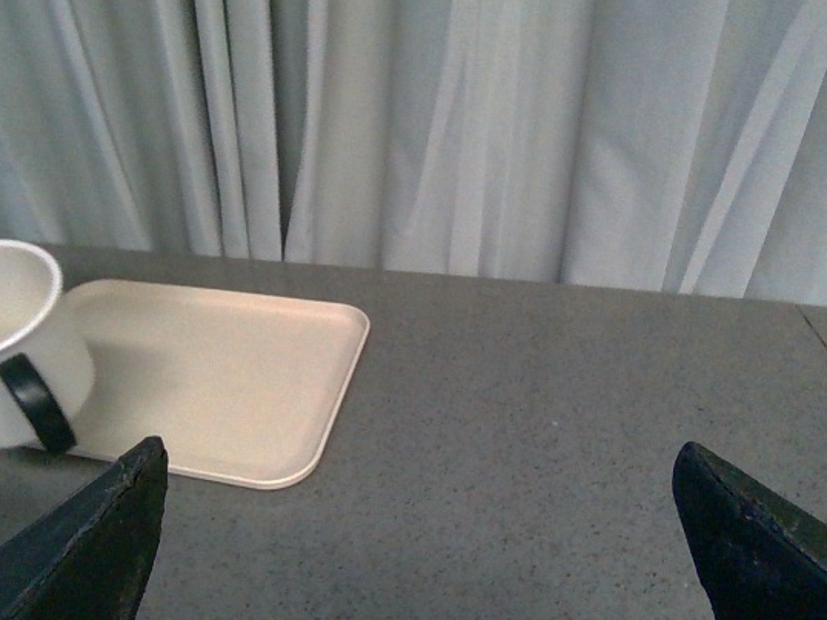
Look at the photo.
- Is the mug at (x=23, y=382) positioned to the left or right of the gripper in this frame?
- Left
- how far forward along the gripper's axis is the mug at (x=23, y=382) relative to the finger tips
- 19.7 cm
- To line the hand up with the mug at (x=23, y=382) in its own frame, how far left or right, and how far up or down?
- Left: 20.0 cm, down: 12.7 cm
